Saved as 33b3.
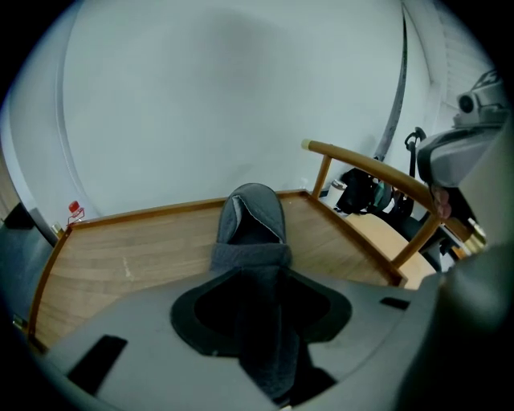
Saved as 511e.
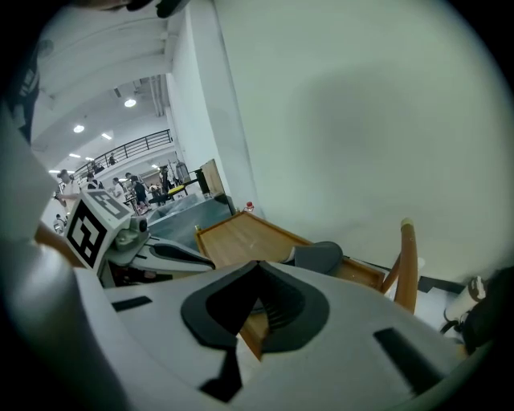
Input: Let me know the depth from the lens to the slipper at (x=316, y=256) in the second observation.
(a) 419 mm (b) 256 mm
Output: b
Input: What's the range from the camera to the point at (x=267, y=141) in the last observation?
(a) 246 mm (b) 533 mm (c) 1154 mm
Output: b
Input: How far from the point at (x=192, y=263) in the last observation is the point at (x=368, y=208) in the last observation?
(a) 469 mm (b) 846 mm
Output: a
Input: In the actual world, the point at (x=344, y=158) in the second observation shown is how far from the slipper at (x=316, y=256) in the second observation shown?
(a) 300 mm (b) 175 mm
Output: a
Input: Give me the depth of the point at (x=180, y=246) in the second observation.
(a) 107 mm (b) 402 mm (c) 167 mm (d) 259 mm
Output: c
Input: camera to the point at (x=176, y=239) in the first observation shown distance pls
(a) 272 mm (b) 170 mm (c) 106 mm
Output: b
